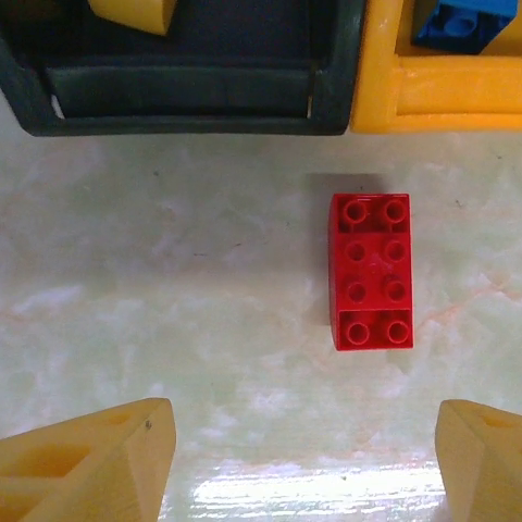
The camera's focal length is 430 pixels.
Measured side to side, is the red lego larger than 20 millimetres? yep
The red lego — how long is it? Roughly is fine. about 63 millimetres
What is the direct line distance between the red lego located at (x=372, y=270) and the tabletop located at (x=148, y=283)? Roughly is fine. about 96 millimetres
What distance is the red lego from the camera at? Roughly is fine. about 172 millimetres
